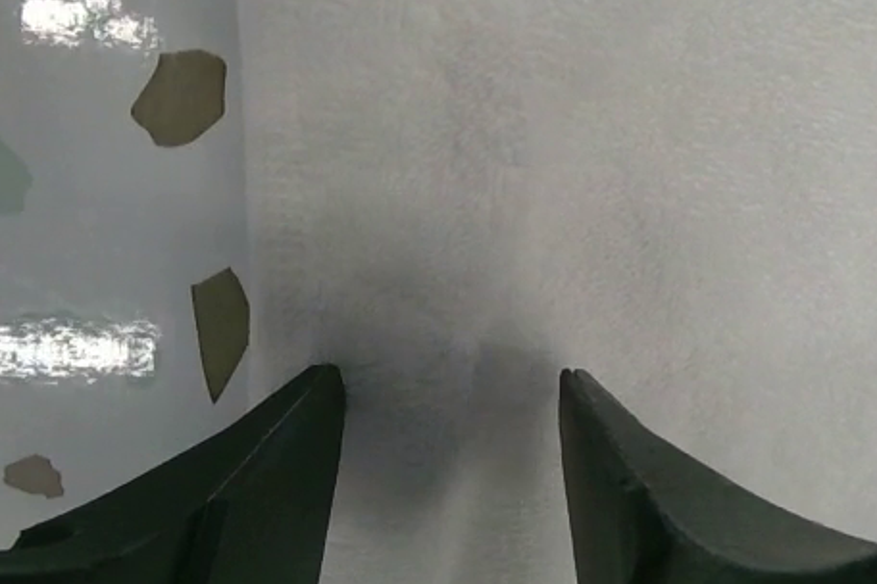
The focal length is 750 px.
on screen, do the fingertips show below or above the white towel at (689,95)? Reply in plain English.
In the picture, the fingertips are below the white towel at (689,95).
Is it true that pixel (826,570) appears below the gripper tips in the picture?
Yes.
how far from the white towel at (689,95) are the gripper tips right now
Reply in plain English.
From the fingertips, the distance to the white towel at (689,95) comes to 3.1 in.
